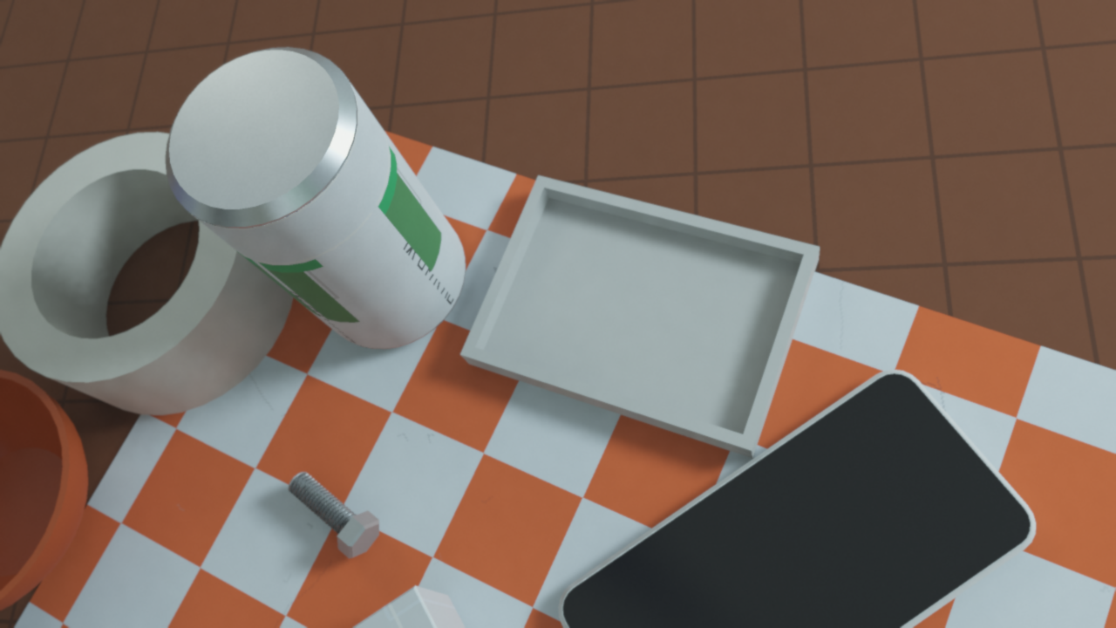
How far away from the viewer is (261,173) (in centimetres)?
29.2

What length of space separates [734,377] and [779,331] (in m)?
0.02

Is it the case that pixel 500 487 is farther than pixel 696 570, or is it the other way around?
pixel 500 487

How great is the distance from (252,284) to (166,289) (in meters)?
0.07

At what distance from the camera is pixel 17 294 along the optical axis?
1.277 feet

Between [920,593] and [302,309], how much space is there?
26.9cm

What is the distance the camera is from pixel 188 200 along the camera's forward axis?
0.969ft

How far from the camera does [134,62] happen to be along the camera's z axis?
0.49 metres

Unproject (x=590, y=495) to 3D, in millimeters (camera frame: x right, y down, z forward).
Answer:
(12, 68, 358)

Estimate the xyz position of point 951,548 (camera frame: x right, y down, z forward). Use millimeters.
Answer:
(131, 78, 317)

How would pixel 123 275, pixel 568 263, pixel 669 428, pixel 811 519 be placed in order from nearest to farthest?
pixel 811 519, pixel 669 428, pixel 568 263, pixel 123 275

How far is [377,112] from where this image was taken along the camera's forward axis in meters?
0.45

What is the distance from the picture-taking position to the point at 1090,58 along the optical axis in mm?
380

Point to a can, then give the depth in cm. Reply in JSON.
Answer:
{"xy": [316, 196], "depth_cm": 29.0}

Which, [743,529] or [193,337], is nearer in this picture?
[743,529]

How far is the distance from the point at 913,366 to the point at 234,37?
36.1 cm

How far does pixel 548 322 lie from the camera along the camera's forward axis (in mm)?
384

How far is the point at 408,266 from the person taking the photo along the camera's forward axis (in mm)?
350
